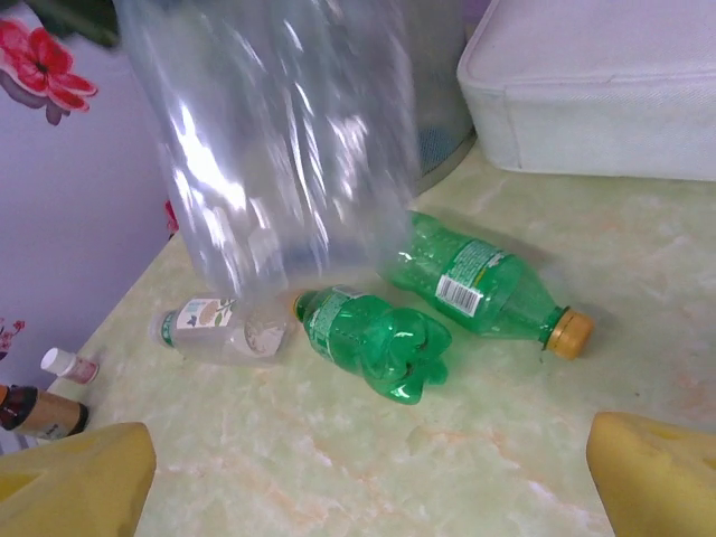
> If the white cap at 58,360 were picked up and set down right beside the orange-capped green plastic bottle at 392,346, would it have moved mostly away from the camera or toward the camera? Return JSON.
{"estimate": "toward the camera"}
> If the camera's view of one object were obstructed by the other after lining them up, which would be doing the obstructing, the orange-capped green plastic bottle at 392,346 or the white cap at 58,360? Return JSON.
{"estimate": "the orange-capped green plastic bottle"}
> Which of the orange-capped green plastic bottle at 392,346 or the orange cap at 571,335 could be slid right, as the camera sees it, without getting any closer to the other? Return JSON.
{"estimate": "the orange cap"}
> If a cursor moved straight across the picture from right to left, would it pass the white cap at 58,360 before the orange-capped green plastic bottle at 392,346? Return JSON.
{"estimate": "no"}
